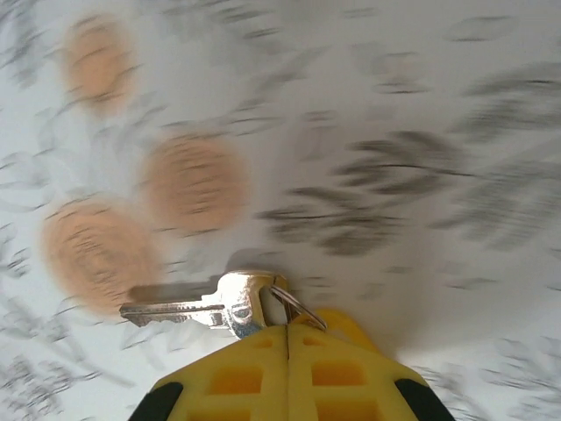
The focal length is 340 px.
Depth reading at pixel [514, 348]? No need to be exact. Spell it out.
Nine centimetres
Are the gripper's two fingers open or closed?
The two fingers are closed together.
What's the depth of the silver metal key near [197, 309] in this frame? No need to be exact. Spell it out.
Ten centimetres
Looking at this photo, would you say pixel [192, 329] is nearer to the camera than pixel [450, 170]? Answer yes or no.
No
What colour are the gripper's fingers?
The gripper's fingers are yellow.
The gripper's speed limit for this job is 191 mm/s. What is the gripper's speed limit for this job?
191 mm/s
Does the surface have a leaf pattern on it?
Yes, there are grey leaves printed on the surface.
